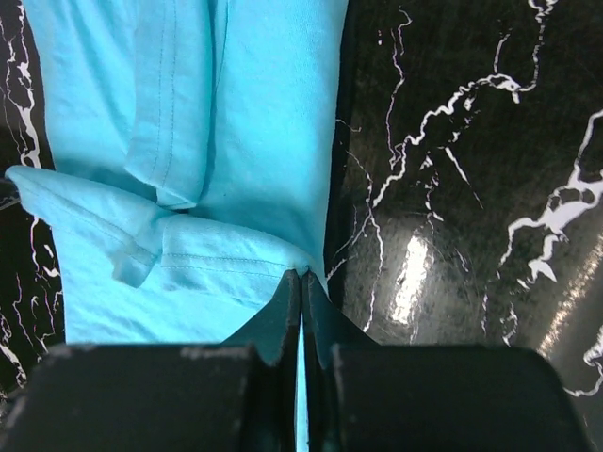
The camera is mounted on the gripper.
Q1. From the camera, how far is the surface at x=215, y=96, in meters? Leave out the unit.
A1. 0.174

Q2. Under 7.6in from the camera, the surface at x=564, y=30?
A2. yes

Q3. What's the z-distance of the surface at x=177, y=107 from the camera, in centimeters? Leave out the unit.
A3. 16.7

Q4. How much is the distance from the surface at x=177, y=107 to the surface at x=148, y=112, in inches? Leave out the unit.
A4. 0.6

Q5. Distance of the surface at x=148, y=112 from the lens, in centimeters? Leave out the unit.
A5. 16.9

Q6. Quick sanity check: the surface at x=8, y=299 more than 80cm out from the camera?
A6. no

